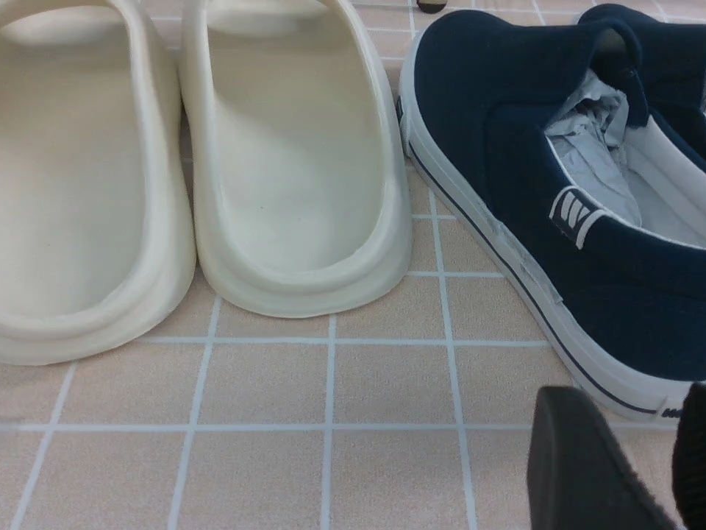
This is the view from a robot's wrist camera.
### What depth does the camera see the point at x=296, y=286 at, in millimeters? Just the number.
267

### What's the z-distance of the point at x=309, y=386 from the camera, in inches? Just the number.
10.2

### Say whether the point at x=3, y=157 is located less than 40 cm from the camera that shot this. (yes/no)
yes

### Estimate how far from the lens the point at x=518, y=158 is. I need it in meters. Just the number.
0.269

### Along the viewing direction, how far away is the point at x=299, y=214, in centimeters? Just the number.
30.7

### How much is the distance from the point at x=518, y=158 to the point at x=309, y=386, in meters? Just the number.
0.124

